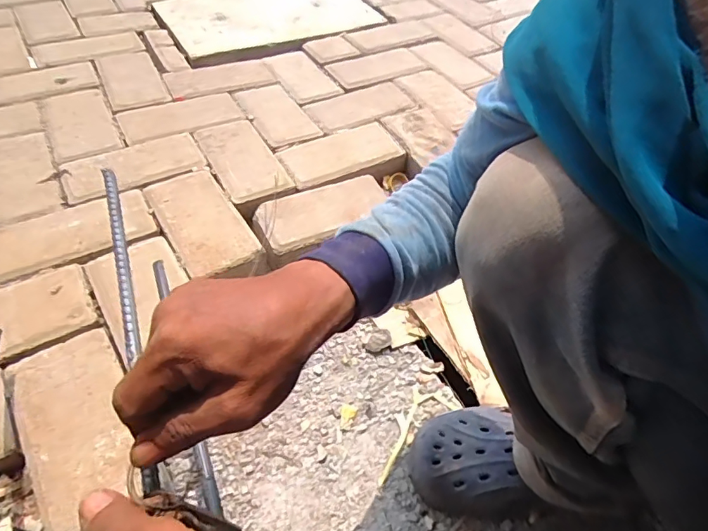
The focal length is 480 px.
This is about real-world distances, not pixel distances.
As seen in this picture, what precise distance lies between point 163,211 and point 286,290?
1.623 ft

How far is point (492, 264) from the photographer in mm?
265

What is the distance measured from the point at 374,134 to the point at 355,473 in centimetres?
56.4

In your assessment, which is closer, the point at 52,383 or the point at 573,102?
the point at 573,102

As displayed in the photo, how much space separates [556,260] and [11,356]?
0.592m

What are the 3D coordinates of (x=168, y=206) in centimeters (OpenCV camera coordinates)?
(-27.3, -8.8, 71.4)

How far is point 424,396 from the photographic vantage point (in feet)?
2.025

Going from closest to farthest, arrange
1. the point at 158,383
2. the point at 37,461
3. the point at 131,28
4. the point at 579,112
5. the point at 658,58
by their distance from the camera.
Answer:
1. the point at 658,58
2. the point at 579,112
3. the point at 158,383
4. the point at 37,461
5. the point at 131,28

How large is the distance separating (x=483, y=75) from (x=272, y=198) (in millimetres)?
576

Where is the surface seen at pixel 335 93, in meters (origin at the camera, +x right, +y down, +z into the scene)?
(-0.036, -0.346, 0.956)

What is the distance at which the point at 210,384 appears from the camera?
0.258 m

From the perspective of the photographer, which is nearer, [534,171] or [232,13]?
[534,171]

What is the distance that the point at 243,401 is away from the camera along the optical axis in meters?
0.253

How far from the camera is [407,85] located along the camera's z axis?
0.993 metres

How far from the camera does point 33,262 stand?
0.643 meters

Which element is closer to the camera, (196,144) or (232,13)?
(196,144)

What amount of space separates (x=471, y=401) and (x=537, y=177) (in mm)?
444

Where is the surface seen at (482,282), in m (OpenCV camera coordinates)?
(0.075, 0.010, 0.279)

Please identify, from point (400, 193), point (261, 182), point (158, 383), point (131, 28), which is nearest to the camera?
point (158, 383)

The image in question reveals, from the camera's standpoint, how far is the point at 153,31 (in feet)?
3.597

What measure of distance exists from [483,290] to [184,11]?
3.801ft

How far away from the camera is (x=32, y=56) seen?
3.217 ft

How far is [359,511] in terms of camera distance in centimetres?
52.9
